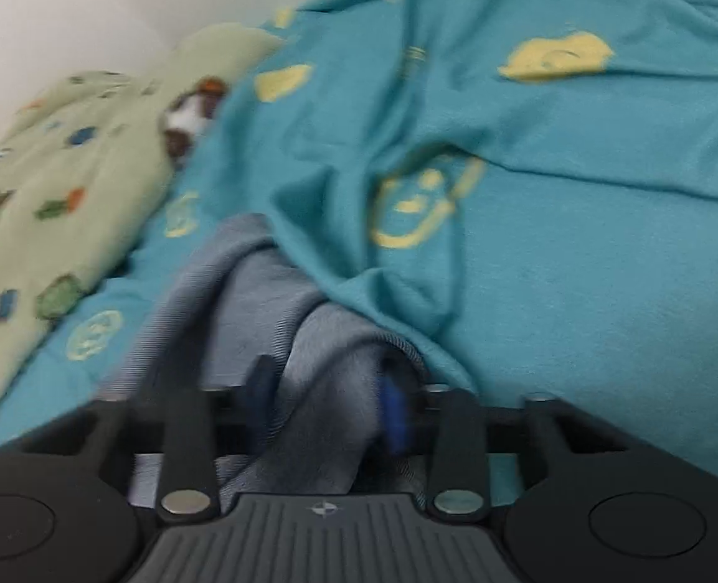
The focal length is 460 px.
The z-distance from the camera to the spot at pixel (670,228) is 13 centimetres.
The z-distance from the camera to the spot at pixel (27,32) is 79 centimetres.
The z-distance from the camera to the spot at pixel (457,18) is 27 centimetres.
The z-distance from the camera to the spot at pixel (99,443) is 7 centimetres.
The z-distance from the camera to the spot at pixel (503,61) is 23 centimetres.
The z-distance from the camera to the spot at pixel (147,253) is 43 centimetres.
